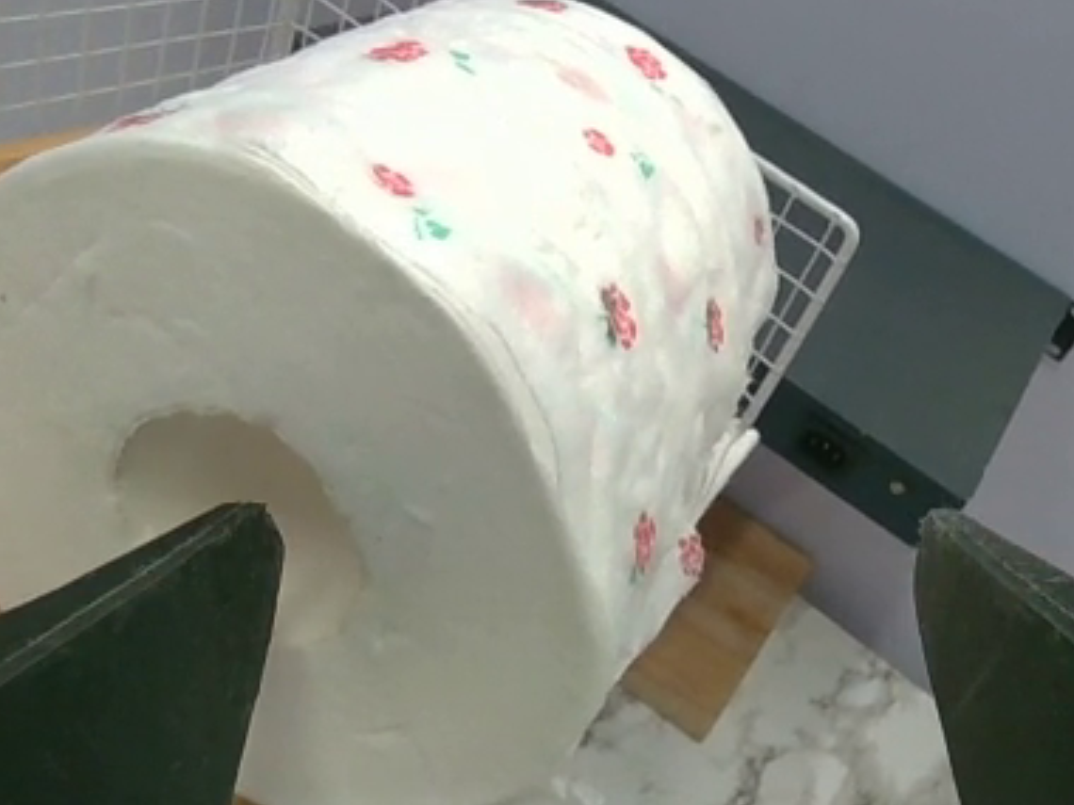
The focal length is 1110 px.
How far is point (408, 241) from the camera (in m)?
0.127
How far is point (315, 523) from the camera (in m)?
0.157
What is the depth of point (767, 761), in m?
0.771
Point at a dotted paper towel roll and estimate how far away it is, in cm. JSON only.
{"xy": [416, 286], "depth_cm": 12.5}
